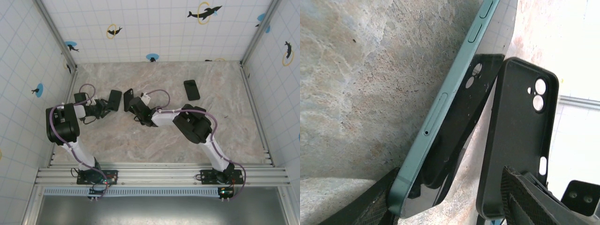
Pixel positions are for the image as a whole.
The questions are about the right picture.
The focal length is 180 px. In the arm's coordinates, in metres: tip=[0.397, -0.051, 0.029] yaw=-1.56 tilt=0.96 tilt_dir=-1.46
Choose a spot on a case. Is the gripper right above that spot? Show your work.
Case: pixel (520, 122)
Spot straight below the gripper: (419, 161)
Offset right in the image ≈ 0.107 m
Offset up in the image ≈ -0.009 m, after correcting for the viewing angle (in raw pixels, the point is above the landing spot)
Image right, in the arm's axes = (cos(yaw), sin(yaw)) = (cos(-1.56), sin(-1.56)) = (0.011, -1.000)
Image up, in the arm's axes = (-sin(yaw), cos(yaw)) = (1.000, 0.011)
Move = offset right × image right + offset up × image up = 0.107 × (0.011, -1.000) + (-0.009) × (1.000, 0.011) = (-0.008, -0.107) m
Target = tip + move = (0.397, -0.051) + (-0.008, -0.107) = (0.389, -0.158) m
Length of the move = √((-0.008)² + (-0.107)²) = 0.107 m
Lined up (within 0.02 m)? 0.107 ≥ 0.02, so no
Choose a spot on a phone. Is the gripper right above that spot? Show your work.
Phone: pixel (440, 112)
Spot straight below the gripper: (419, 161)
Offset right in the image ≈ -0.003 m
Offset up in the image ≈ 0.036 m
Image right, in the arm's axes = (cos(yaw), sin(yaw)) = (cos(-1.56), sin(-1.56)) = (0.011, -1.000)
Image up, in the arm's axes = (-sin(yaw), cos(yaw)) = (1.000, 0.011)
Move = offset right × image right + offset up × image up = -0.003 × (0.011, -1.000) + 0.036 × (1.000, 0.011) = (0.036, 0.003) m
Target = tip + move = (0.397, -0.051) + (0.036, 0.003) = (0.433, -0.048) m
Length of the move = √(0.036² + 0.003²) = 0.036 m
Lined up (within 0.02 m)? 0.036 ≥ 0.02, so no
